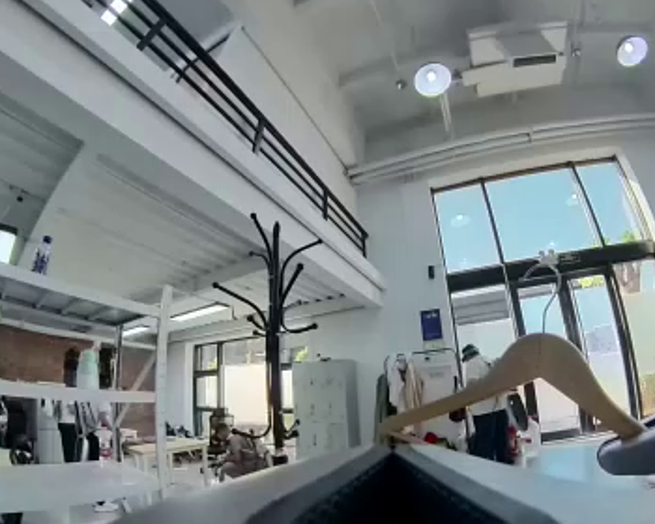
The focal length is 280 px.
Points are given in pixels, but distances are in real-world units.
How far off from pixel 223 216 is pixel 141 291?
2627 mm

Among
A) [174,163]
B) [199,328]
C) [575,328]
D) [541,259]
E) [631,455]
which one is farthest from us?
[199,328]

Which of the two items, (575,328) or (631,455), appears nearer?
(631,455)

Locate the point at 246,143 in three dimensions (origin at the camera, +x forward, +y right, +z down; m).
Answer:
(2.552, -0.754, -1.080)

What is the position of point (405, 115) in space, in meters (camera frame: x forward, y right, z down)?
(4.638, 1.266, -2.620)

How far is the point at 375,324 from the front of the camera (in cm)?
404.4

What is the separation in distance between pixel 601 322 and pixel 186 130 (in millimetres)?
4924

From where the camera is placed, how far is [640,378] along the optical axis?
2.11 metres

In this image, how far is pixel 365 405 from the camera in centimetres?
367.3

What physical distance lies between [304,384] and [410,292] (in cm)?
202.3

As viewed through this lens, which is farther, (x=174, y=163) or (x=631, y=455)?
(x=174, y=163)

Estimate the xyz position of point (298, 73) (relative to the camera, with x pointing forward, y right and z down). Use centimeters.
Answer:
(359.4, -46.4, -253.6)

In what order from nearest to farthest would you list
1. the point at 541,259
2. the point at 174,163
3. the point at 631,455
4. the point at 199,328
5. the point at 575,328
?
1. the point at 631,455
2. the point at 174,163
3. the point at 575,328
4. the point at 541,259
5. the point at 199,328

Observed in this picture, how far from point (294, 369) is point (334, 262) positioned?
5.896 ft

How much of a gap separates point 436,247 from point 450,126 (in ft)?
6.35

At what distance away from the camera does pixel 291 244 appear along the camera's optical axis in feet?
7.87

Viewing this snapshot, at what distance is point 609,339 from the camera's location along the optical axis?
254.9 cm

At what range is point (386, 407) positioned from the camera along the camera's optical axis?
3.29 metres

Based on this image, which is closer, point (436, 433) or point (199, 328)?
point (436, 433)

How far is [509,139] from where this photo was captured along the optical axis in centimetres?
366.4

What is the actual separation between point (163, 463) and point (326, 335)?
335.3cm

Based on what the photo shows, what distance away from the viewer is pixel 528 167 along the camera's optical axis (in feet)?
12.61

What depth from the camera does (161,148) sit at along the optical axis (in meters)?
1.48
